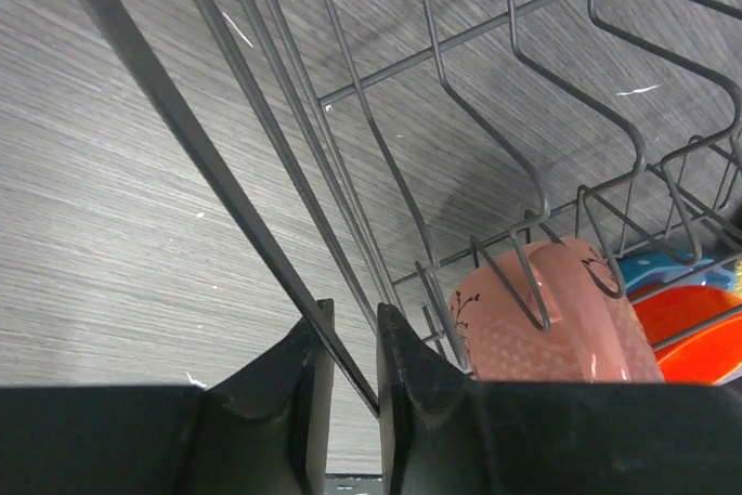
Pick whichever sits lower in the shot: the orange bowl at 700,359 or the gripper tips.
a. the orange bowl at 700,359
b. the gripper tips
a
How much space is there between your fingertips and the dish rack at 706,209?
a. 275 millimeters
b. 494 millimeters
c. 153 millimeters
a
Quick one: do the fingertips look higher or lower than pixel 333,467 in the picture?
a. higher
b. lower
a
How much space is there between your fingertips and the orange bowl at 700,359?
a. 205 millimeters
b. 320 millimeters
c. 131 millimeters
b
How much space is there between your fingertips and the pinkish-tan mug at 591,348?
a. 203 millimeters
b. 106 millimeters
b
